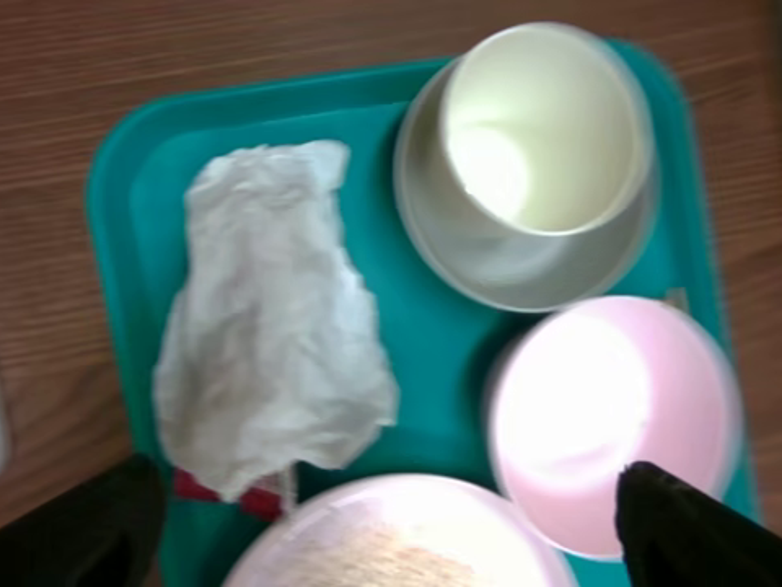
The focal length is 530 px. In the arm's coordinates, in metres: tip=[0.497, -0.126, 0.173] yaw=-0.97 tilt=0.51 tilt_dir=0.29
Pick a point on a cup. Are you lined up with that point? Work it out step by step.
Cup: pixel (543, 157)
Where the gripper would land: (338, 377)
Error right in the picture ≈ 0.073 m
Error up in the picture ≈ 0.089 m
Picture right, in the arm's axes = (cos(yaw), sin(yaw)) = (cos(-0.97), sin(-0.97)) = (0.565, -0.825)
Picture up, in the arm's axes = (-sin(yaw), cos(yaw)) = (0.825, 0.565)
Move = error right * picture right + error up * picture up = 0.073 * (0.565, -0.825) + 0.089 * (0.825, 0.565) = (0.115, -0.010) m
Goal = tip + move = (0.497, -0.126) + (0.115, -0.010) = (0.612, -0.136) m
Distance to move = sqrt(0.115^2 + (-0.010)^2) = 0.115 m
Lined up (within 0.02 m)? 0.115 >= 0.02, so no
